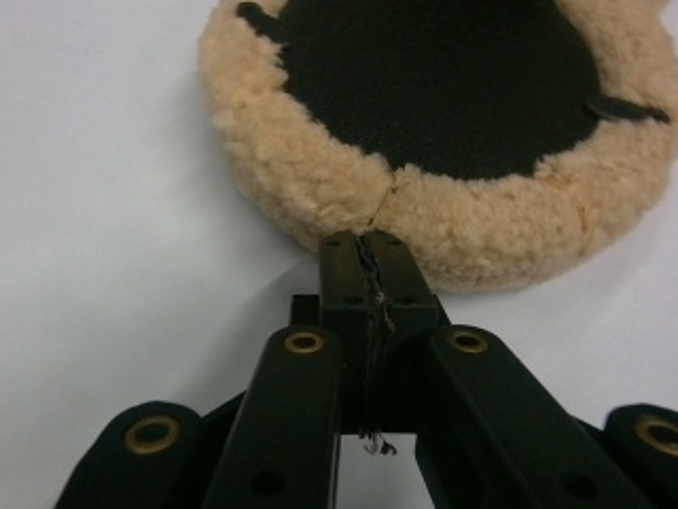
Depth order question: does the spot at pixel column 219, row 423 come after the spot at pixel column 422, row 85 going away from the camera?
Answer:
No
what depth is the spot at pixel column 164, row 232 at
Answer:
Around 12.3 cm
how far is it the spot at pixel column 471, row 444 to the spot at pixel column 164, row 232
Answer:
Around 9.6 cm
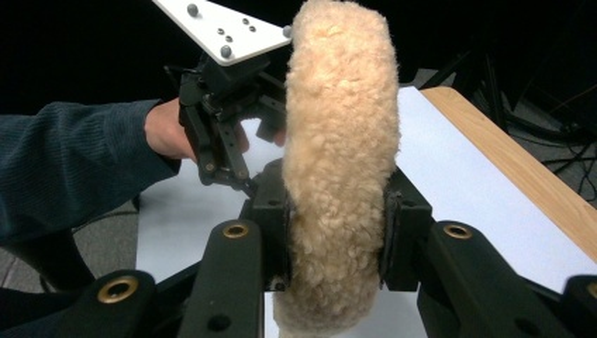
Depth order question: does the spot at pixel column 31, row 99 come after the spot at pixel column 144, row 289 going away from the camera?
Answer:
Yes
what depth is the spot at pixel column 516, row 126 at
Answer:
Around 141.8 cm
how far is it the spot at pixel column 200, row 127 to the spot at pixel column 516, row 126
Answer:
Around 163.1 cm
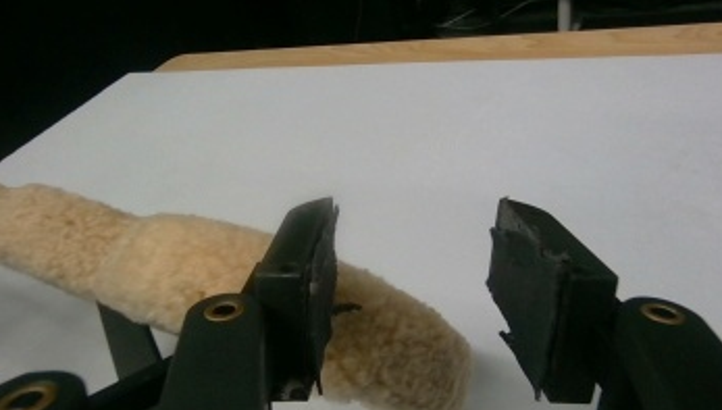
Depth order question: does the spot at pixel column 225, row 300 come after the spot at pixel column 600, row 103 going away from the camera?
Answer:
No
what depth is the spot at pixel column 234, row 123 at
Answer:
Around 45.4 cm
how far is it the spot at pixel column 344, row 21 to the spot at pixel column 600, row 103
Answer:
Around 145.1 cm
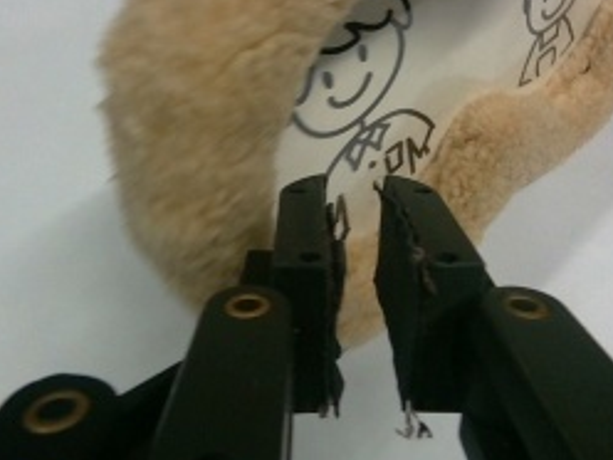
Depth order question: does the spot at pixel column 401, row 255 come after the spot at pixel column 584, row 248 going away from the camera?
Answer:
No
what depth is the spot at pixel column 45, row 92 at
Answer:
Around 22.1 cm
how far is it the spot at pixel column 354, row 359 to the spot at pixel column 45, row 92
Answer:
Around 16.7 cm
